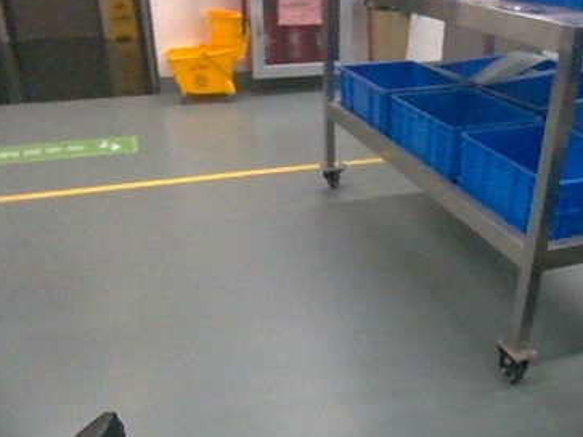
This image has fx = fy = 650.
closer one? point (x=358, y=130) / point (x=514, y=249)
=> point (x=514, y=249)
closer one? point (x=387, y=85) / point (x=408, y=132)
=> point (x=408, y=132)
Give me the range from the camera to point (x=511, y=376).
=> 1.63m
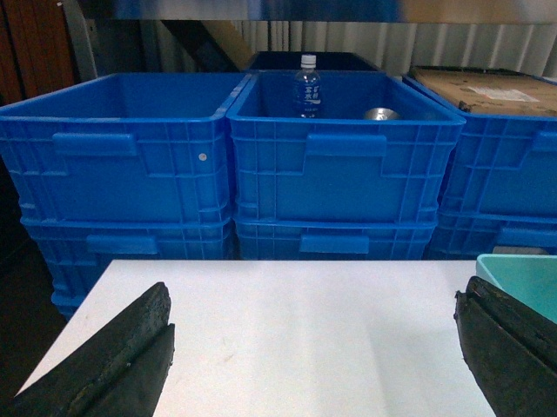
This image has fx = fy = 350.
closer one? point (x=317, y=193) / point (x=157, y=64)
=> point (x=317, y=193)
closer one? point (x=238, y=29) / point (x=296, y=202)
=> point (x=296, y=202)
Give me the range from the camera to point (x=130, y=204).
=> 0.50m
